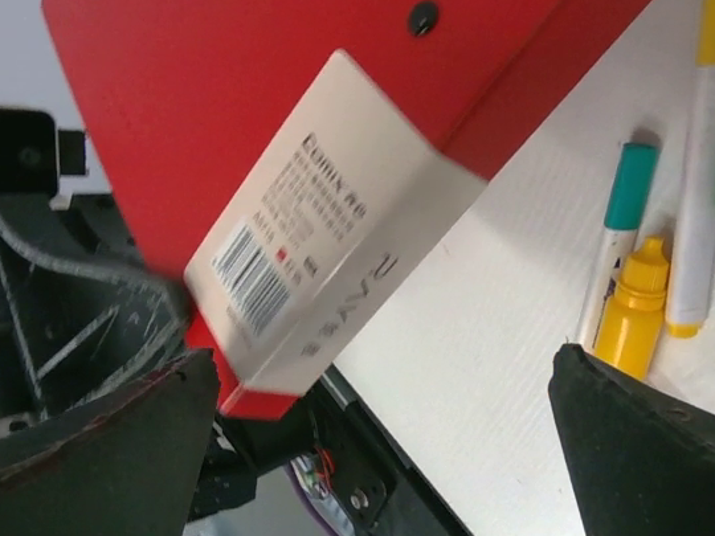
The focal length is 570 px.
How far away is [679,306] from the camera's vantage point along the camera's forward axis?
0.627 ft

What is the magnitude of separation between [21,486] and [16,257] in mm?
182

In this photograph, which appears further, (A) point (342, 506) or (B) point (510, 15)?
(A) point (342, 506)

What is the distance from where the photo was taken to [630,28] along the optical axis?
0.194 meters

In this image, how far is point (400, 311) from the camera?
0.335 m

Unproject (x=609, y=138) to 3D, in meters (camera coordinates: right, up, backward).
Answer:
(0.094, 0.048, -0.209)

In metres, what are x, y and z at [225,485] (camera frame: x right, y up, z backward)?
(-0.086, -0.142, -0.374)

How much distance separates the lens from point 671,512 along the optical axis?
3.21 inches

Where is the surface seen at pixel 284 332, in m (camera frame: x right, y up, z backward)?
(-0.018, -0.016, -0.144)

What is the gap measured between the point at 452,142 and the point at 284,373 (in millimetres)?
76

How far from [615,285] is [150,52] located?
0.605 ft

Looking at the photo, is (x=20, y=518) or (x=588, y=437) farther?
(x=588, y=437)

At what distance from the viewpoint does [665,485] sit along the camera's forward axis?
84 millimetres

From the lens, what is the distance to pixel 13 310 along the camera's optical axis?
0.710ft

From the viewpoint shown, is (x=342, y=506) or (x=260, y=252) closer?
(x=260, y=252)

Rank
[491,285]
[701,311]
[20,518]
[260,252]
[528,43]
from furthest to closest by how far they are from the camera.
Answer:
1. [491,285]
2. [701,311]
3. [260,252]
4. [528,43]
5. [20,518]

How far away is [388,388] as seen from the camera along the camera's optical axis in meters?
0.364

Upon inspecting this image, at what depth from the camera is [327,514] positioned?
478mm

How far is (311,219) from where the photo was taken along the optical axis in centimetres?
14.0

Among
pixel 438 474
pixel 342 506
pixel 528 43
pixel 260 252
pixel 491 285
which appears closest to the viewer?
pixel 528 43

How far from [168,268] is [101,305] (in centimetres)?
3.7

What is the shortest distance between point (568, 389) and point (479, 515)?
0.224 m

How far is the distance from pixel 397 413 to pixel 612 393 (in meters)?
0.266
